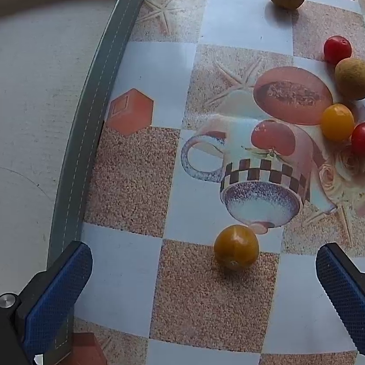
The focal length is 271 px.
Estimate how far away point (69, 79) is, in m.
0.168
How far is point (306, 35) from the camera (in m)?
0.170
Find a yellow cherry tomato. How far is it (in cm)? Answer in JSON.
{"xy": [236, 246], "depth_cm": 12.4}
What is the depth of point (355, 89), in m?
0.141
